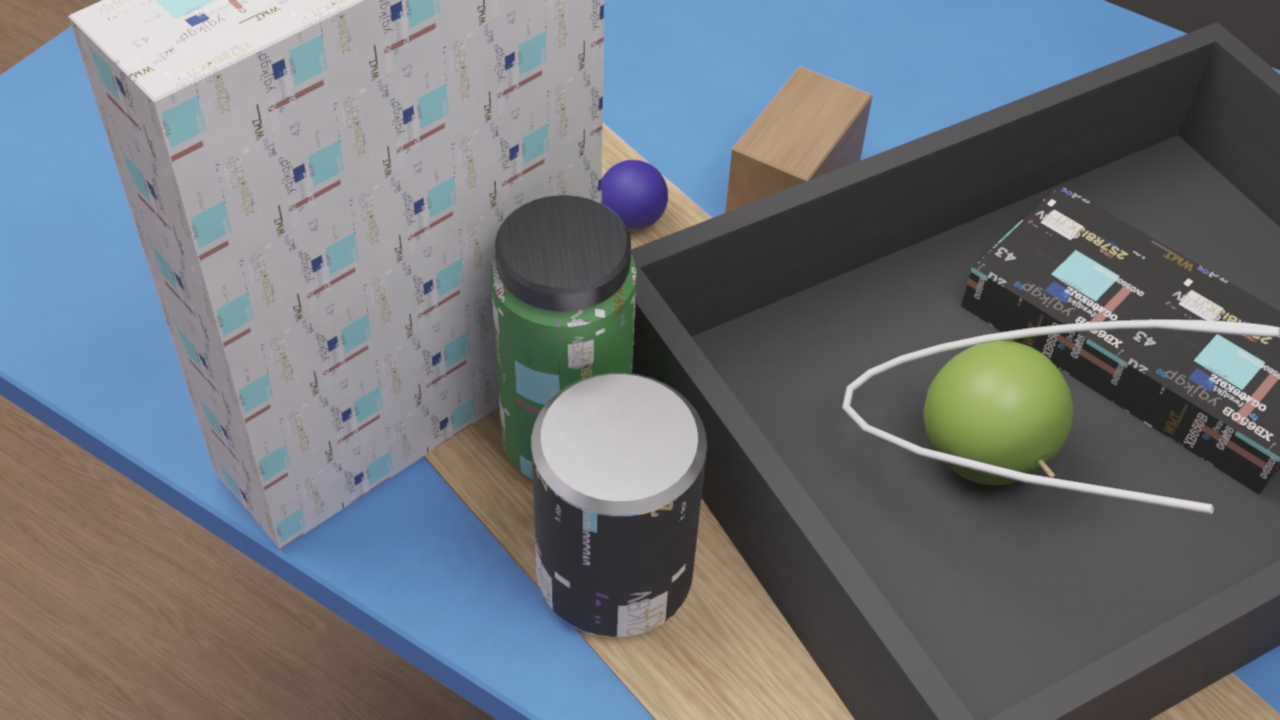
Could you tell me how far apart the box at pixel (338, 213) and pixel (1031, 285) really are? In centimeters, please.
37.9 cm
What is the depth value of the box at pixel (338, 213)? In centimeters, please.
62.0 cm
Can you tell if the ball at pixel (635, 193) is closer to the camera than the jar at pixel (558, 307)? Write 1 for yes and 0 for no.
0
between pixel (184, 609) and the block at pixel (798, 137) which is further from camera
Pixel (184, 609)
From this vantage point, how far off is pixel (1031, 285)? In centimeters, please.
81.3 cm
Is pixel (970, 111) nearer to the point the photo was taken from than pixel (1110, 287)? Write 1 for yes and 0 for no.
0
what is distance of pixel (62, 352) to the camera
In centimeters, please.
81.5 cm
